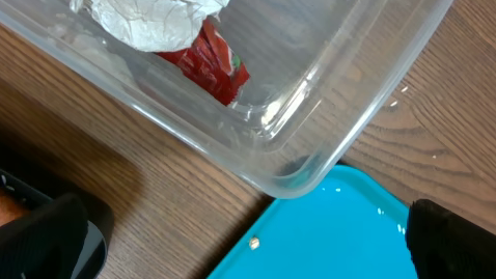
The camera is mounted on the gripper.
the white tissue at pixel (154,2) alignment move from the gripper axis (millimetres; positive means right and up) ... (-56, 33)
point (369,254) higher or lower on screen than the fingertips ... lower
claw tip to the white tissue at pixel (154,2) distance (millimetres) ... 148
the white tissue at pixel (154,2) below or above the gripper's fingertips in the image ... above
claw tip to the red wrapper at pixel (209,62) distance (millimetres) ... 145
